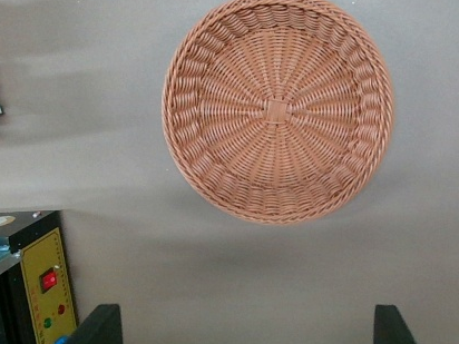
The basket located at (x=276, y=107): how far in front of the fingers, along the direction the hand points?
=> approx. 17.3 inches
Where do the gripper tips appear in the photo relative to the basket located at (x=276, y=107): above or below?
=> below
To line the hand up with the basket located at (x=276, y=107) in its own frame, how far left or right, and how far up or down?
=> 0.2 inches right and 2.8 inches up
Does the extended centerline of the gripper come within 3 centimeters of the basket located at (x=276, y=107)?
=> no
